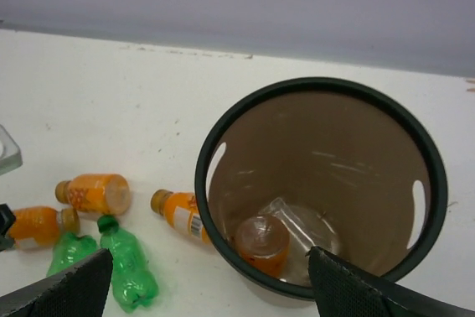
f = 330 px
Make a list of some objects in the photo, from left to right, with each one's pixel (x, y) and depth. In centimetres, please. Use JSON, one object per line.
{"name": "orange plastic bottle", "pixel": [34, 226], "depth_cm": 49.2}
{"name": "orange plastic bottle", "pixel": [103, 194], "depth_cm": 48.4}
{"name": "green plastic bottle", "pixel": [133, 284], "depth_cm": 44.0}
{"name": "orange plastic bottle", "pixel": [180, 210], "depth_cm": 46.7}
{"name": "clear plastic bottle", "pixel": [307, 228], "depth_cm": 47.6}
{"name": "brown plastic bin", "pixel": [346, 152], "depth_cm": 34.8}

